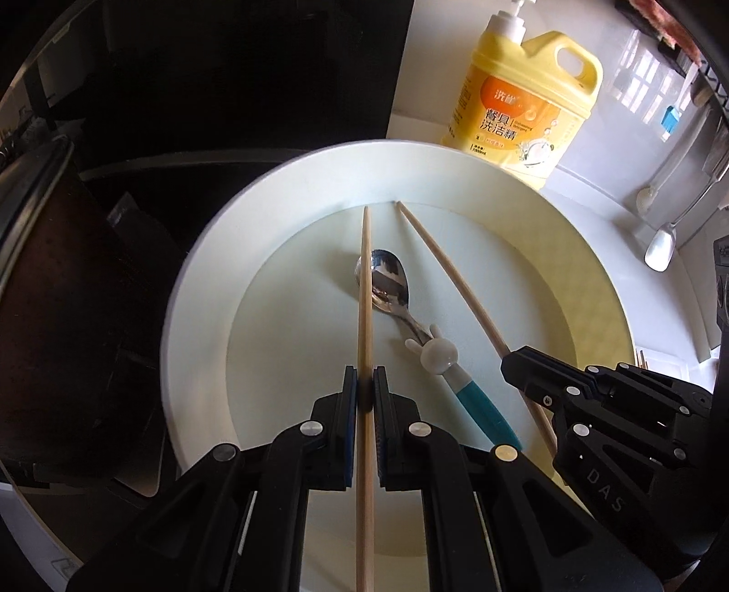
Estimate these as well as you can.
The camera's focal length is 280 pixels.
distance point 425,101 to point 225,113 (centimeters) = 23
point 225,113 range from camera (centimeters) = 22
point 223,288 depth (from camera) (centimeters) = 15
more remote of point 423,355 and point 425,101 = point 425,101
